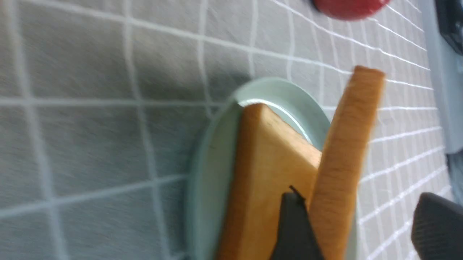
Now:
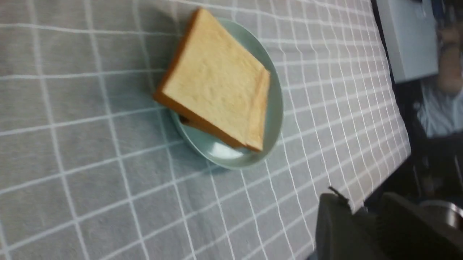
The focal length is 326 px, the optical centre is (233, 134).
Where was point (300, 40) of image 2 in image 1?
hidden
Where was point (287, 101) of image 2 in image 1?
hidden
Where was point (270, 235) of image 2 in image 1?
out of view
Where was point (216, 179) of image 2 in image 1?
out of view
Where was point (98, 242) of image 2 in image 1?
out of view
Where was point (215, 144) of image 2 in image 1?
out of view
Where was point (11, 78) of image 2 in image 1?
out of view
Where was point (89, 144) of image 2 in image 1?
out of view
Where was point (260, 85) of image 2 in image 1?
hidden
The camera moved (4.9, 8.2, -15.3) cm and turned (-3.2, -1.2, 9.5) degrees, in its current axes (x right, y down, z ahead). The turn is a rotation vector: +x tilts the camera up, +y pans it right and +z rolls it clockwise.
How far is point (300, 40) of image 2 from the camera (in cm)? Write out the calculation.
Match in image 1: hidden, so can't triangulate
Estimated depth ≈ 54.4 cm
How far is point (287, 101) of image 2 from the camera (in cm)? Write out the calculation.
Match in image 1: hidden, so can't triangulate
Estimated depth ≈ 49.3 cm
